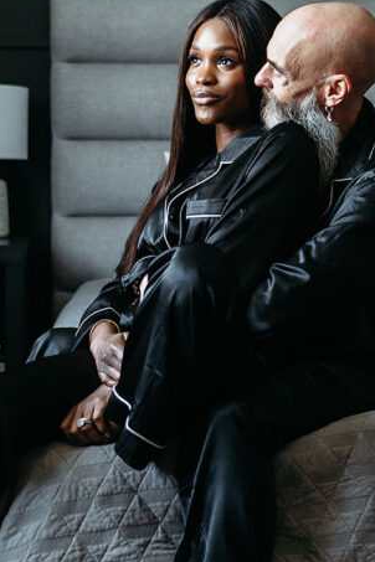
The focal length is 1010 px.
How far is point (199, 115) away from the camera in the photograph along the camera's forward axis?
6.98 ft

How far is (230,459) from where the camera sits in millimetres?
1516

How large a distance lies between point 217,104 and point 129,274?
0.40 metres

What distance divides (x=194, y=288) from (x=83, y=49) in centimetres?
207

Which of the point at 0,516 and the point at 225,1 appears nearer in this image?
the point at 0,516

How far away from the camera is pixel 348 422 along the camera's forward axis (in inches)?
64.4

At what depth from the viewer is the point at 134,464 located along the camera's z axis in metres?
1.55

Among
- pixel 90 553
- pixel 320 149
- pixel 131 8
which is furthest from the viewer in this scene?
pixel 131 8

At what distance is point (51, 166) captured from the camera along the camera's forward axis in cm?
357

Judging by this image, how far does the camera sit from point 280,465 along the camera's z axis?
5.23 feet

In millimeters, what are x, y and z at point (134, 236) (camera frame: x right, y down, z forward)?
(-118, -101, 2268)

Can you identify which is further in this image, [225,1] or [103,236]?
[103,236]

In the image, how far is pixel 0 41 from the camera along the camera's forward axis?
11.6 ft

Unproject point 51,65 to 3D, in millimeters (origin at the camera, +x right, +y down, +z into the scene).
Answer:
(-473, -753, 3510)

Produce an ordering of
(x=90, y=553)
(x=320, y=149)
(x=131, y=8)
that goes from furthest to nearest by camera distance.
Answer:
1. (x=131, y=8)
2. (x=320, y=149)
3. (x=90, y=553)

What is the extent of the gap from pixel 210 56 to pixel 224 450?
0.94 m

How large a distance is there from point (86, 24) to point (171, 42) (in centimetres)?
29

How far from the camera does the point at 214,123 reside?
217cm

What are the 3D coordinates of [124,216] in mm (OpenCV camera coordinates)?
(-214, -221, 3455)

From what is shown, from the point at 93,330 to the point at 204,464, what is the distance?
1.68 ft

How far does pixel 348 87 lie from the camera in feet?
6.16

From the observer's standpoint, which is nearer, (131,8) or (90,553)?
(90,553)

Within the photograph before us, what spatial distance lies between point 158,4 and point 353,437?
218 cm
